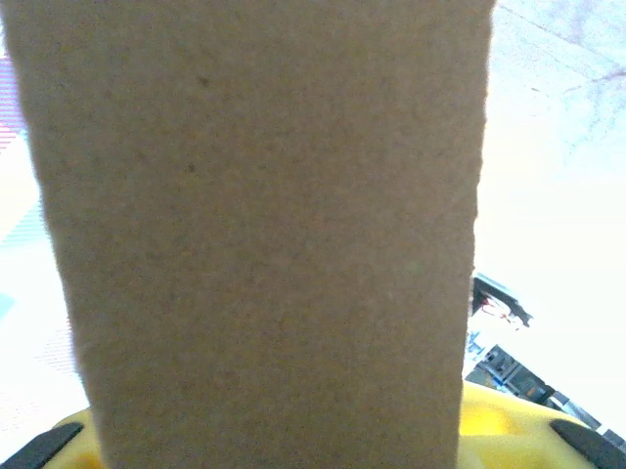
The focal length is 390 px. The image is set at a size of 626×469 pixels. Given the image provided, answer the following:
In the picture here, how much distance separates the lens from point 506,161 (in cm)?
21.3

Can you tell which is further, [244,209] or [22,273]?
[22,273]

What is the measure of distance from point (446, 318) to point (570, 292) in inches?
12.38

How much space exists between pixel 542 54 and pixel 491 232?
221 mm

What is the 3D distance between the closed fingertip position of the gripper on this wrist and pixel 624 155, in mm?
143

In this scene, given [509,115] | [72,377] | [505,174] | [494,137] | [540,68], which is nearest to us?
[540,68]

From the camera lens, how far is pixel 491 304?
548mm

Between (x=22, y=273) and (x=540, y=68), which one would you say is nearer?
(x=540, y=68)

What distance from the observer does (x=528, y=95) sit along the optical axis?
0.506ft

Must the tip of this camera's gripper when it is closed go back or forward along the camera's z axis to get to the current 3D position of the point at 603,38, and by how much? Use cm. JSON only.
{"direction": "forward", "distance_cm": 1.9}

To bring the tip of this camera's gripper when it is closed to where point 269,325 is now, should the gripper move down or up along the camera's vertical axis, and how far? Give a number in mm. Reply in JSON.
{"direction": "up", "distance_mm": 23}

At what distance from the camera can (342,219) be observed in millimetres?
52

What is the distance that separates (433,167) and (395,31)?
0.018 metres

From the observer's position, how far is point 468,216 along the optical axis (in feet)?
0.180

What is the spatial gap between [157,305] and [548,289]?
1.234 feet

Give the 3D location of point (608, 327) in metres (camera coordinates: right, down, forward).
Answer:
(0.241, 0.074, 0.305)

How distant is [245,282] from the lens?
5.2 cm

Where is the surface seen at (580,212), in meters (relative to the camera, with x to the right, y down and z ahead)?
(0.141, -0.012, 0.197)

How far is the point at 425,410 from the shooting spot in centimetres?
5.9

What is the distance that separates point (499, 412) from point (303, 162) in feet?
0.178

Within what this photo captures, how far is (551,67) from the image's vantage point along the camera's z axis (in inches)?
5.28

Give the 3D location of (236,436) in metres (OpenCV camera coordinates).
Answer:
(-0.010, 0.029, 0.055)

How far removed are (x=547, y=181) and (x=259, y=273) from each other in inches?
7.77

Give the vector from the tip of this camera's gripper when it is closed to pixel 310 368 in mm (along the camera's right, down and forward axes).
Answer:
(-1, -16, -37)

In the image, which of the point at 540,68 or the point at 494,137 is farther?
the point at 494,137

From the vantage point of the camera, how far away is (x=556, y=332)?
0.455 metres

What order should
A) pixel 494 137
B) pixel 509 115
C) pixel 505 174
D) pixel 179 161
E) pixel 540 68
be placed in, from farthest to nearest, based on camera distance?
pixel 505 174
pixel 494 137
pixel 509 115
pixel 540 68
pixel 179 161
